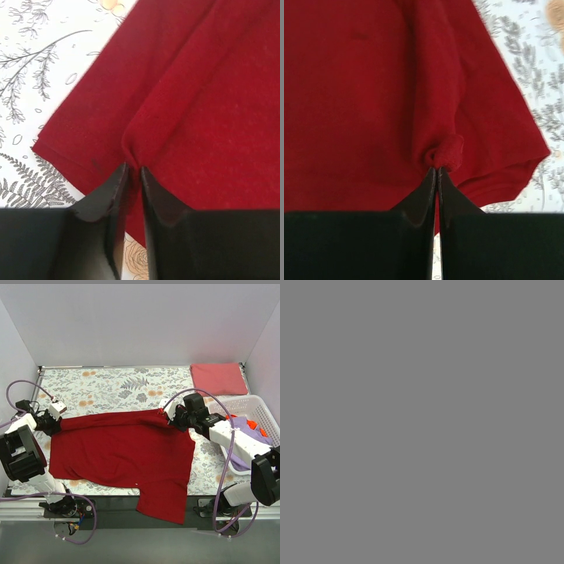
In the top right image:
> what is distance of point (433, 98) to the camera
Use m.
Maybe 0.195 m.
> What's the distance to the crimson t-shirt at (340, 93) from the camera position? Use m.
I'd say 0.227 m.
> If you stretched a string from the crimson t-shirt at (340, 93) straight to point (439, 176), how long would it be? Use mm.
I get 150 mm.
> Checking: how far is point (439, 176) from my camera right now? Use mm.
Approximately 125 mm.
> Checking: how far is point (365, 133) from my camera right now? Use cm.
About 23.4 cm from the camera.
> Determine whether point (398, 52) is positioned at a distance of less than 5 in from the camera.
No
